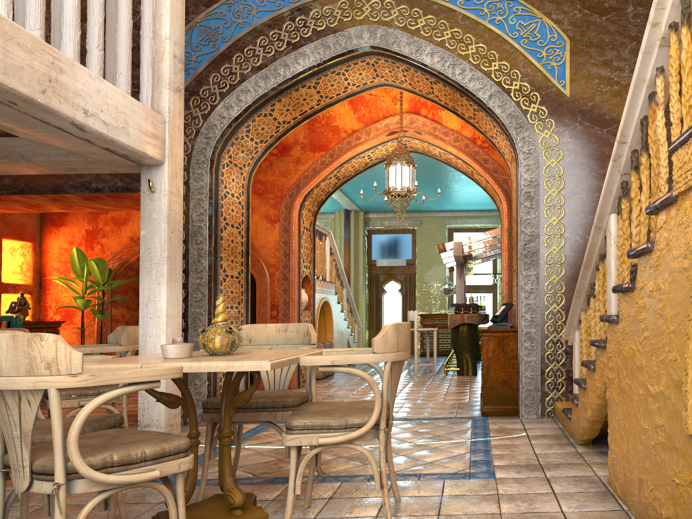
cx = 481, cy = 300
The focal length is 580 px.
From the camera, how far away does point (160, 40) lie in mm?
4653

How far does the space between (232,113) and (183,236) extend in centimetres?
153

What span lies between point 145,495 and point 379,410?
2116mm

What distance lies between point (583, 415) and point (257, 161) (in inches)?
224

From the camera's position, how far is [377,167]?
12.4 meters

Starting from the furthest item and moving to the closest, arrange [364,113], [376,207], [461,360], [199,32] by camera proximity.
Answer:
[376,207], [461,360], [364,113], [199,32]

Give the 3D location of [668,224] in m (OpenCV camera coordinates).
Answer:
(0.88, -0.37, 2.76)

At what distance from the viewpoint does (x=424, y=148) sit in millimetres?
10605

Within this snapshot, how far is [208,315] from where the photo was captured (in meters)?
6.71

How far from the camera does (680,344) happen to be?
2613mm

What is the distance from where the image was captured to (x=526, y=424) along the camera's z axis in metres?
6.31

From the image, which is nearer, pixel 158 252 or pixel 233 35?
pixel 158 252

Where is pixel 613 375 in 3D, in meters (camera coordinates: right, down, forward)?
(0.87, 0.50, 3.87)

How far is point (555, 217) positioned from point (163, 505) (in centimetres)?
480

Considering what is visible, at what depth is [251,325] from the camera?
442 cm

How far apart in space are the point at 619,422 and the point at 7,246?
1091cm

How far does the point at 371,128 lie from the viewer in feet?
32.4

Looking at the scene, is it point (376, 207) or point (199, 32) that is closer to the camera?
point (199, 32)

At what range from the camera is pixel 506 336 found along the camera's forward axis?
270 inches

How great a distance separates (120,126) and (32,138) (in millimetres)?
681

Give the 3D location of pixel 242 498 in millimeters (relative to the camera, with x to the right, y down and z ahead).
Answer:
(-1321, 1095, 3189)

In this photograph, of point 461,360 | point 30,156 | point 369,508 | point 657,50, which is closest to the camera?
point 657,50

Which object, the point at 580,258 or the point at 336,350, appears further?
the point at 580,258
